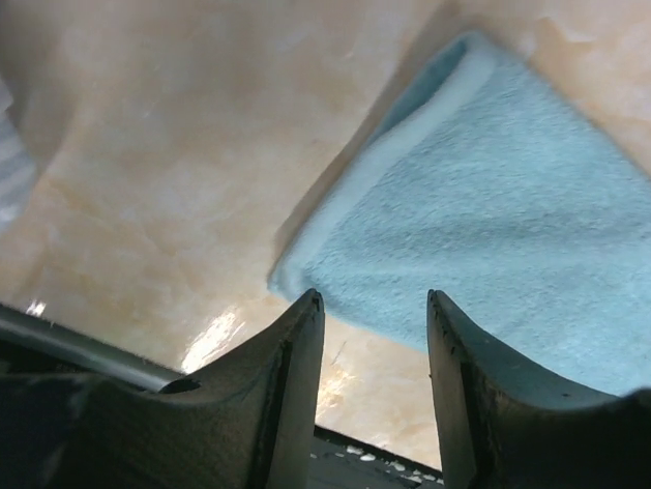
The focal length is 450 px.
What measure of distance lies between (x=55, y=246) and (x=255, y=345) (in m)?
0.15

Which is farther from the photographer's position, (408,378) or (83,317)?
(408,378)

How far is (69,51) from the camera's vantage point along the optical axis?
164 mm

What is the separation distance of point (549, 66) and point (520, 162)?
0.04 meters

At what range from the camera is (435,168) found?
0.667 ft

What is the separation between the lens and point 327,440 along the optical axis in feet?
1.02

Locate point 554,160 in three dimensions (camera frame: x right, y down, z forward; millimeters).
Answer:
(112, -41, 207)

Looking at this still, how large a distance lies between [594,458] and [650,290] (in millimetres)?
291

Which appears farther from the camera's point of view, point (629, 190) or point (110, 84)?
point (629, 190)

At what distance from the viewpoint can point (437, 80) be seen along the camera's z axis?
18.1 centimetres

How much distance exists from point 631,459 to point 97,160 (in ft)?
0.65

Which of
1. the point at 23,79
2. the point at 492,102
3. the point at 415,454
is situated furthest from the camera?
the point at 415,454

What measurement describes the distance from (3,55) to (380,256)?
167 mm

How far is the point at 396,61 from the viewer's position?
17.5 cm

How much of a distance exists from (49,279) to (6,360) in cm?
5.1

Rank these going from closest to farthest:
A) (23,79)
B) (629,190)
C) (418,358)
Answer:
(23,79), (629,190), (418,358)

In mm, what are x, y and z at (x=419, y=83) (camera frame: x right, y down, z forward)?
(39, -66, 181)

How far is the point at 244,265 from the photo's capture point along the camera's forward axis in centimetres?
22.2

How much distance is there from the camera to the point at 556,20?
17.2 cm

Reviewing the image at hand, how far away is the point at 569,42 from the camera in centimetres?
17.7

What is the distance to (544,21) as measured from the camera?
171mm

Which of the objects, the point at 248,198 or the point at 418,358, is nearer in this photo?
the point at 248,198

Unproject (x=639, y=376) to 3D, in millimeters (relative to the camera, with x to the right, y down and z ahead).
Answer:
(241, 102, 316)
